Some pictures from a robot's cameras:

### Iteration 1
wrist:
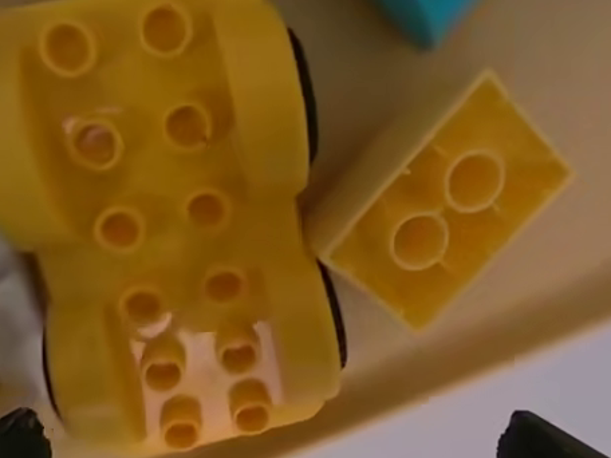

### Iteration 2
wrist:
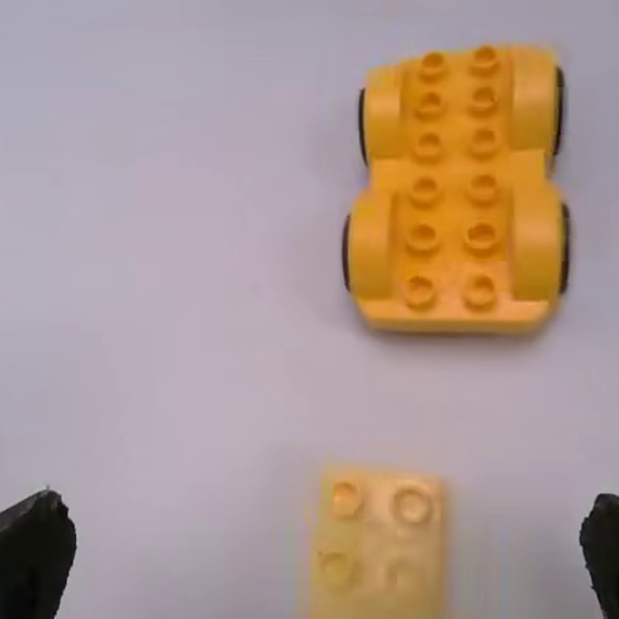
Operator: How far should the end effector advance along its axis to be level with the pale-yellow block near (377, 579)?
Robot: 15 mm.

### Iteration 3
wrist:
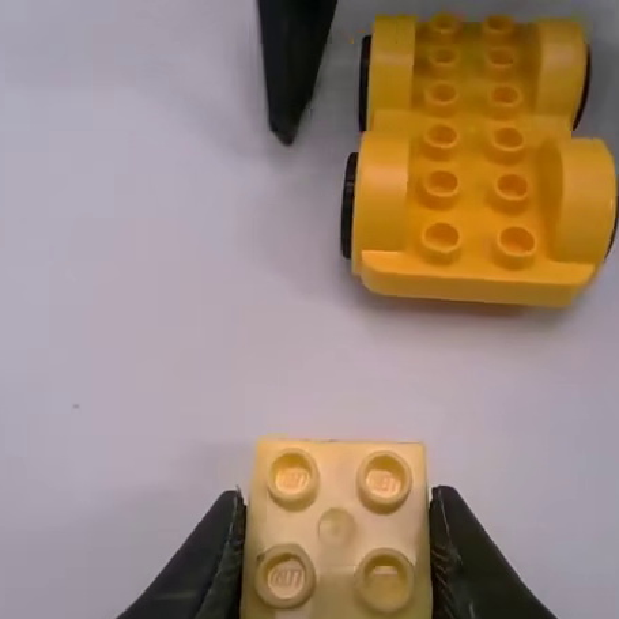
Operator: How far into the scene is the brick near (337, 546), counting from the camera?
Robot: 86 mm.

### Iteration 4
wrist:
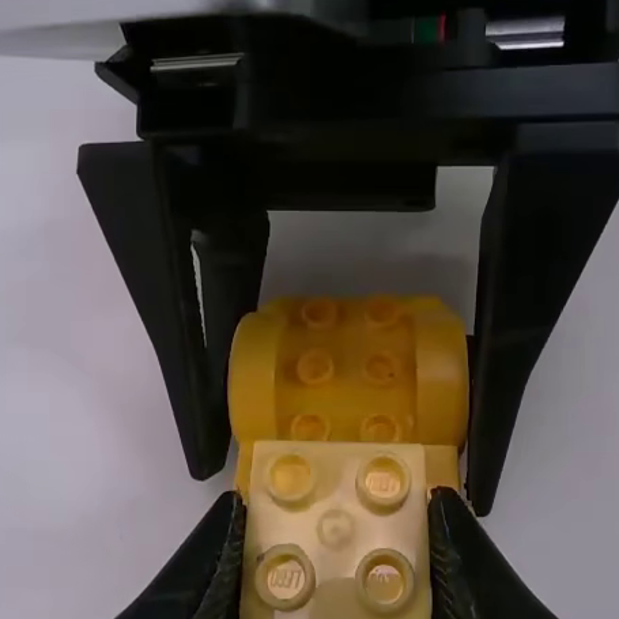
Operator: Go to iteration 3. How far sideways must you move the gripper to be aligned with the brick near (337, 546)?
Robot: 2 mm right.

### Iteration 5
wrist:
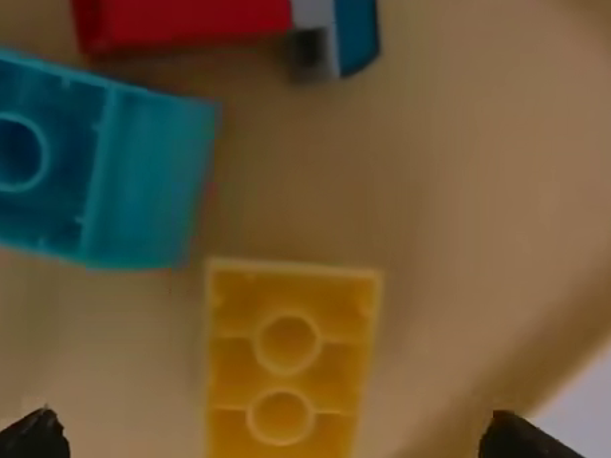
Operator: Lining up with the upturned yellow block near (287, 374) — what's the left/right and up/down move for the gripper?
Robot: 3 mm right / 7 mm up.

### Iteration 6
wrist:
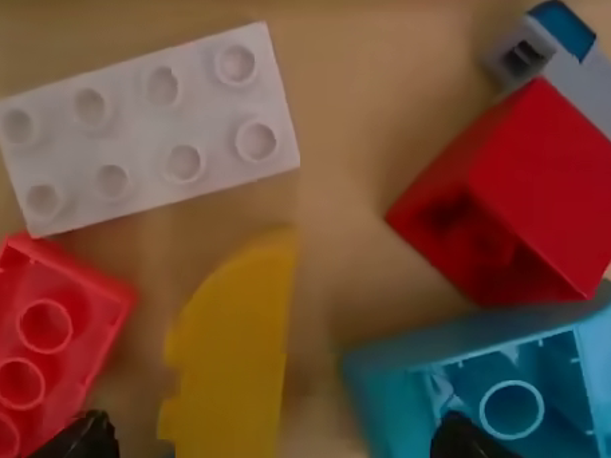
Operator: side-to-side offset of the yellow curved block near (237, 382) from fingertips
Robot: 7 mm left.
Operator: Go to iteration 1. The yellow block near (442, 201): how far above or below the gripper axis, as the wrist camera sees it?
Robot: 35 mm up.
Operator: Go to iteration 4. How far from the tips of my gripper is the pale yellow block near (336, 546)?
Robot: 7 mm.
